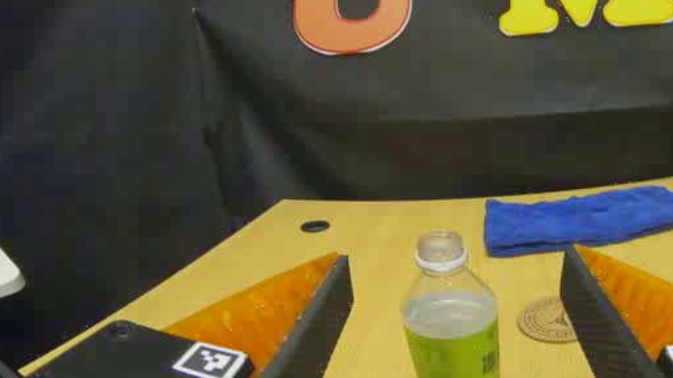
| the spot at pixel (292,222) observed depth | 0.758 m. |
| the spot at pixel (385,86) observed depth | 0.736 m. |
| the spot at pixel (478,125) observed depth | 0.685 m. |
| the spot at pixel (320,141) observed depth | 0.836 m. |
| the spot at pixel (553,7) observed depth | 0.567 m. |
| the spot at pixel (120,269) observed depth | 0.793 m. |
